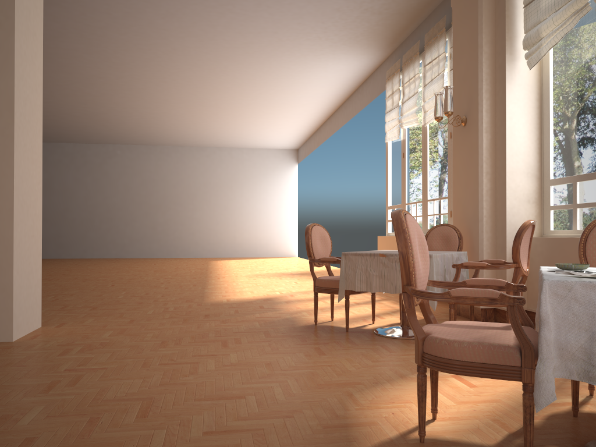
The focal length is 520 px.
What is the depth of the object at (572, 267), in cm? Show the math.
Opposite edges: (555, 266), (589, 266)
Actual size ≈ 12.8 cm
Size in the image = 589 − 555 = 34 px
Distance = focal length × actual size ÷ size in the image = 520 × 12.8 ÷ 34 = 195.8 cm
